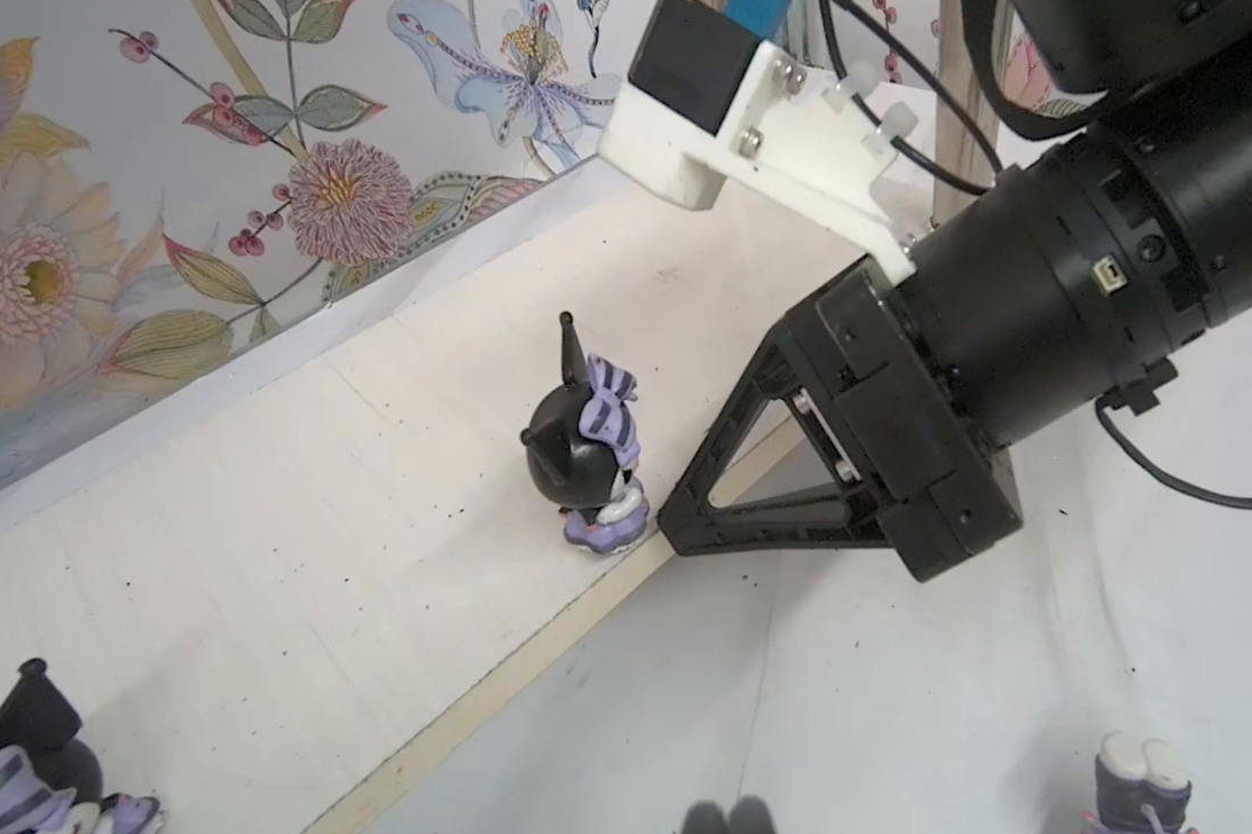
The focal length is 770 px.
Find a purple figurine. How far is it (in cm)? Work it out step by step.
Location: (583, 440)
Endpoints: (522, 440), (636, 429)
Span in the image = sqrt((636 - 522)^2 + (440 - 429)^2) = 115 px
Actual span: about 3.3 cm
Distance = focal length * actual span / span in the image = 770 * 3.3 / 115 = 22.1 cm
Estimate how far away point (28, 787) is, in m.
0.165
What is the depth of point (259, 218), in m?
0.518
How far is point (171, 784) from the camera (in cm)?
21.3
